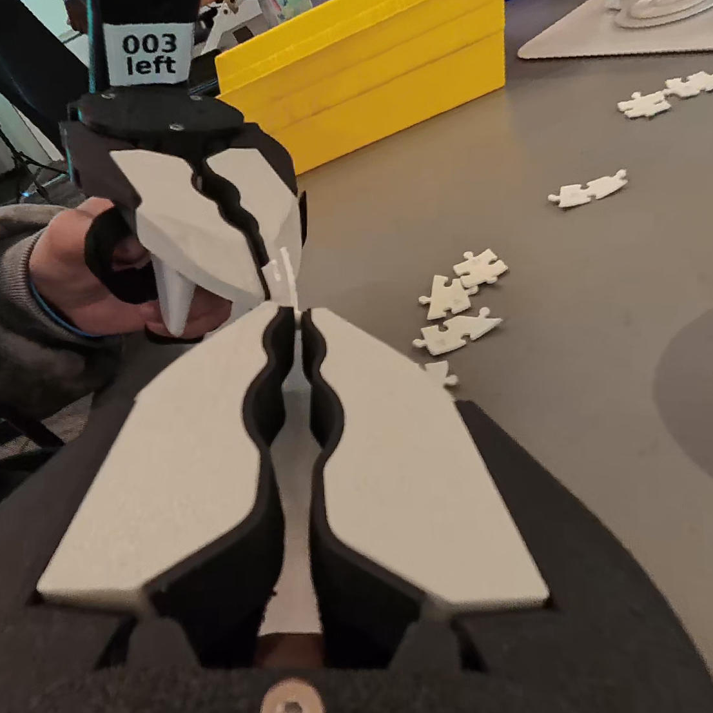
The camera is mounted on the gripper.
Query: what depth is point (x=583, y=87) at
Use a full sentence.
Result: Point (x=583, y=87) is at a depth of 46.6 cm.
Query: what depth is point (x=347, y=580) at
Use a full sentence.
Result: Point (x=347, y=580) is at a depth of 7.0 cm.
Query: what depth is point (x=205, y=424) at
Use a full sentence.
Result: Point (x=205, y=424) is at a depth of 8.6 cm.
